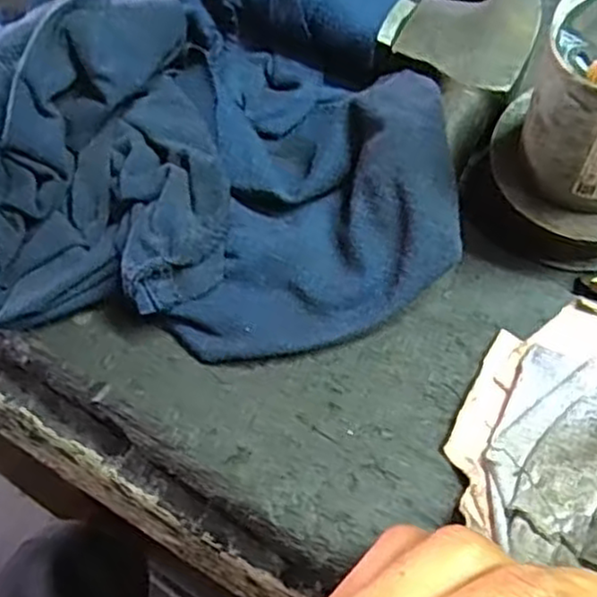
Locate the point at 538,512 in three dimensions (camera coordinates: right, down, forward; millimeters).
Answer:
(74, 66, 216)

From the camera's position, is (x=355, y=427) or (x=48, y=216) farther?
(x=48, y=216)

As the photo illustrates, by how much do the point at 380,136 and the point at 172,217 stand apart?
0.261 feet

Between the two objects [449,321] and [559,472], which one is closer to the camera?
[559,472]

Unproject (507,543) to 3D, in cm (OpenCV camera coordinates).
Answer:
(6.4, 7.4, 21.0)

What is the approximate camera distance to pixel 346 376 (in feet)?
0.824

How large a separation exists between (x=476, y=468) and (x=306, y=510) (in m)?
0.057

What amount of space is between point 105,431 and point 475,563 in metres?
0.150

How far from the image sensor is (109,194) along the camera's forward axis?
0.271 m

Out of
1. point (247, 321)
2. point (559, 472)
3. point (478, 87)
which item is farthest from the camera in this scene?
point (478, 87)

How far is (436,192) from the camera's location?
0.252 m

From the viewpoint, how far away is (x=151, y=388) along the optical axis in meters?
0.247

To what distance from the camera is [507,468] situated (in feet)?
0.740

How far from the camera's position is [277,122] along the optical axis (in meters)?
0.300

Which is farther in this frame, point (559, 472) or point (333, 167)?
point (333, 167)

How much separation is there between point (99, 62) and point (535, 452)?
20.5 centimetres

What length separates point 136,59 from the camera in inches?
11.04

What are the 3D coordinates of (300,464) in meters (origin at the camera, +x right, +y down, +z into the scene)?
(0.001, 0.055, 0.231)

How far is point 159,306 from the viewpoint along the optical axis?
247 millimetres

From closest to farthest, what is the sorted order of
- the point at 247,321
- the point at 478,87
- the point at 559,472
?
the point at 559,472 → the point at 247,321 → the point at 478,87

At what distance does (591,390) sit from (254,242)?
0.129m

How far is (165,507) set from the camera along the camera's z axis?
0.255 meters

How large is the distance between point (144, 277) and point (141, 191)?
0.121ft
